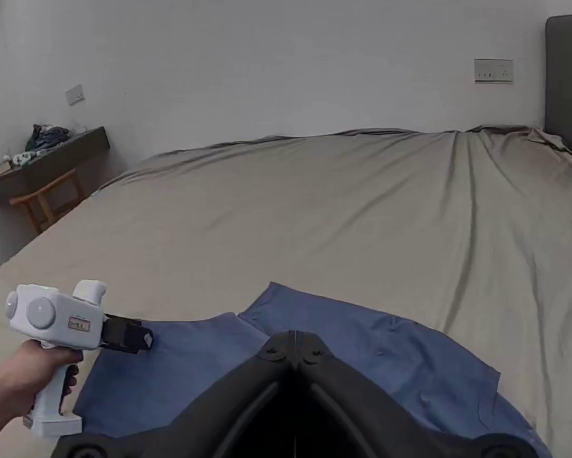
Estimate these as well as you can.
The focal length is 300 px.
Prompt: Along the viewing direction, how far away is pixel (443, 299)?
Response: 405 mm

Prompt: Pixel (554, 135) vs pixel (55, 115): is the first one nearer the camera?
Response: yep

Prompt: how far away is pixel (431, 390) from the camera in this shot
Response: 290 mm

